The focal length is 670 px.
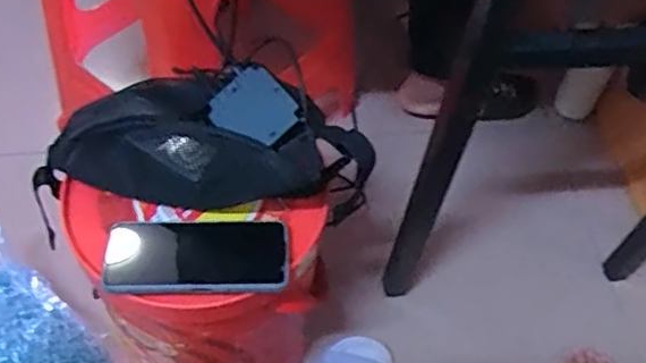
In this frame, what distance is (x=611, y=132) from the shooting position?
1.148 metres

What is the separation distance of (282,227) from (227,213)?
0.057 meters

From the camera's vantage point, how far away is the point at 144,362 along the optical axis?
0.764 meters

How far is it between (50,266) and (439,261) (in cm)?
57.6

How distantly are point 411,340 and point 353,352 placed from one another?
12.6 cm

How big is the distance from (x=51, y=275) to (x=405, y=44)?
0.631 metres

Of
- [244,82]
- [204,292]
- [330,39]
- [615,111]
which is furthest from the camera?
[615,111]

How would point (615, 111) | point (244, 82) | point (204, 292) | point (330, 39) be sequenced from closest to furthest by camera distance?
1. point (204, 292)
2. point (244, 82)
3. point (330, 39)
4. point (615, 111)

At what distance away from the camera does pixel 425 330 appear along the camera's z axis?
3.309 ft

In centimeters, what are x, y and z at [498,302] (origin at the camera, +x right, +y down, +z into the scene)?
(27.1, 18.7, 104.2)

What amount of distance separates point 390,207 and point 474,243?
0.473ft

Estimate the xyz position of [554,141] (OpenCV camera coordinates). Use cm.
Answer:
(40.0, -6.9, 116.0)

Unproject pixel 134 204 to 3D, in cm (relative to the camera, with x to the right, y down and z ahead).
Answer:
(-18.7, 2.3, 66.3)

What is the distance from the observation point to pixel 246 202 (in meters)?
0.657

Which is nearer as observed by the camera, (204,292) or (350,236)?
(204,292)

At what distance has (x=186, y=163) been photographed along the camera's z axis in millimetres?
632

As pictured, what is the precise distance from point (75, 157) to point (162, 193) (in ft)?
0.291

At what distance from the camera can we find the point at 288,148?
2.113 feet

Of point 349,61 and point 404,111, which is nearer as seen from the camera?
point 349,61

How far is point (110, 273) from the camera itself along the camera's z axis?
654 mm

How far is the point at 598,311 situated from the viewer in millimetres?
1020

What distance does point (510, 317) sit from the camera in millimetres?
1034
